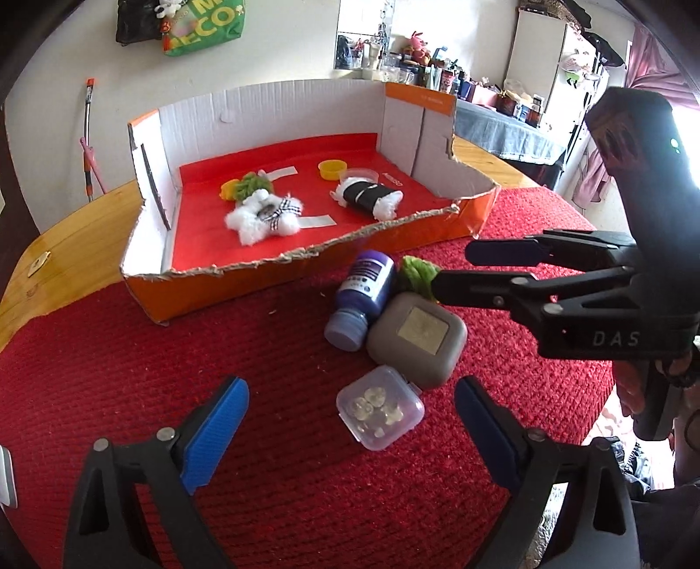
estimated depth of the blue bottle seen at [361, 293] (m): 0.139
the black-banded white roll seen at [369, 196] distance from viewpoint (m): 0.207
the yellow lid seen at [332, 169] z-depth (m): 0.275
the yellow lid seen at [332, 169] distance from the grey square case seen at [415, 339] (m): 0.227
the grey square case seen at [415, 339] z distance from camera (m): 0.132
distance between the cardboard box seen at [472, 214] and the black-banded white roll seen at [369, 196] (m): 0.084
range to the white plush seen at [264, 214] (m): 0.194
